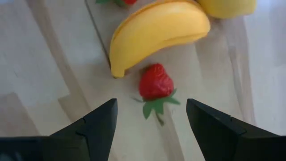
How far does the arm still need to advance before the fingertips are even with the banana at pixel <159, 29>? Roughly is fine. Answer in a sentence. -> For the fingertips to be even with the banana at pixel <159, 29>, the arm must advance 1 in.
